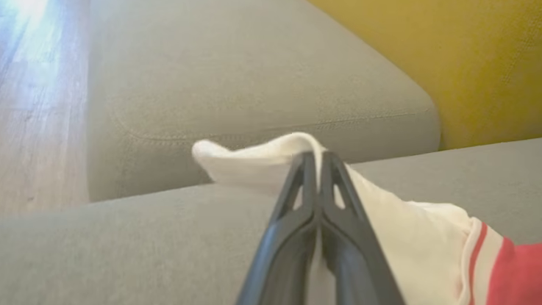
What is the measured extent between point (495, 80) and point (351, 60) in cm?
26.0

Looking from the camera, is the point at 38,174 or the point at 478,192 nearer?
the point at 478,192

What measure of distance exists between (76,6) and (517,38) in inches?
73.19

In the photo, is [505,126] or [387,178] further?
[505,126]

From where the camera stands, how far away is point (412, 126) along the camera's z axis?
1.952 ft

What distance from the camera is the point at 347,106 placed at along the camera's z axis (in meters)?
0.55

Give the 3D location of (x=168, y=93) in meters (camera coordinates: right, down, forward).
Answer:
(-0.137, -0.080, 0.500)

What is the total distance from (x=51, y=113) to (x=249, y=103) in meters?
0.79

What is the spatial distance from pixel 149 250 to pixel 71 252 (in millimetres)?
53

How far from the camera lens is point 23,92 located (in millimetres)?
1119

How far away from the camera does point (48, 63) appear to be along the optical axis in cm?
127.7

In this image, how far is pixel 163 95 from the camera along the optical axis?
498 millimetres

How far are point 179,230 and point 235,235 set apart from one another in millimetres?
44

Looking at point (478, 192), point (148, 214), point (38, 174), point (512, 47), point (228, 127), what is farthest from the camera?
point (38, 174)

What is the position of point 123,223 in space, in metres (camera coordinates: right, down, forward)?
(-0.116, 0.055, 0.302)

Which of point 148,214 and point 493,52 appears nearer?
point 148,214

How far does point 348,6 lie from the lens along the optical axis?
0.93 metres

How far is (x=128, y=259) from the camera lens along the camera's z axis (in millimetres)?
271

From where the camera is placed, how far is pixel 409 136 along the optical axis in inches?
23.33

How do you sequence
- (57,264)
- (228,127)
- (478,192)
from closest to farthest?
(57,264) → (478,192) → (228,127)

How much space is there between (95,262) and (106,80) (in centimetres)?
35.1

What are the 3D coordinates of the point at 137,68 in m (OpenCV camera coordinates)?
(-0.196, -0.125, 0.550)

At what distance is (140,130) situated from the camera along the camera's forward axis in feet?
1.52
